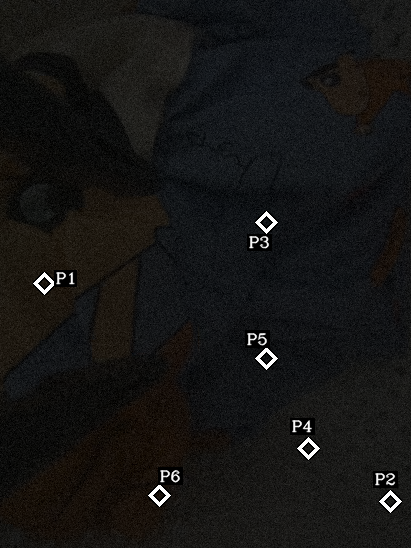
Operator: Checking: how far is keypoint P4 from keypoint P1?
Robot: 129 millimetres
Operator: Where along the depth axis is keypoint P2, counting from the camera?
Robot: 137 millimetres
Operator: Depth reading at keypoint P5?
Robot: 165 millimetres
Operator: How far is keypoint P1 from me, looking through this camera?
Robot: 125 millimetres
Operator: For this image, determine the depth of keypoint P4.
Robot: 176 millimetres
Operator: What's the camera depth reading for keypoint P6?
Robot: 146 millimetres
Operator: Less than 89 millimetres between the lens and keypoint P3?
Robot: nope
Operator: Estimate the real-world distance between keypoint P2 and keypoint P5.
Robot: 67 millimetres
